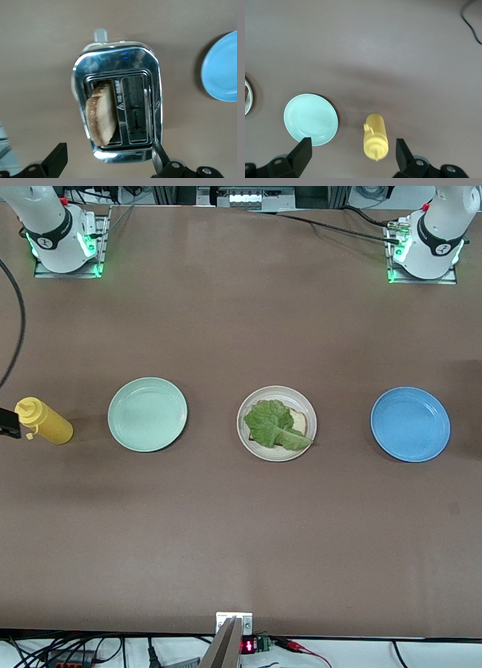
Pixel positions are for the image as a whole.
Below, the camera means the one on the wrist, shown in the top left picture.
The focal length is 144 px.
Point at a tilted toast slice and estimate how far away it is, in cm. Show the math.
Position in the image: (102, 115)
Edges: (97, 87), (105, 145)
Apparent size = sqrt((105 - 97)^2 + (145 - 87)^2) = 59 px
Real size: about 10.4 cm
Distance from the camera = focal length * real size / apparent size = 144 * 10.4 / 59 = 25.4 cm
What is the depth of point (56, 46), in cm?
41.0
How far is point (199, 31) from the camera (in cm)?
37.9
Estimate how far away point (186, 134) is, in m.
0.49
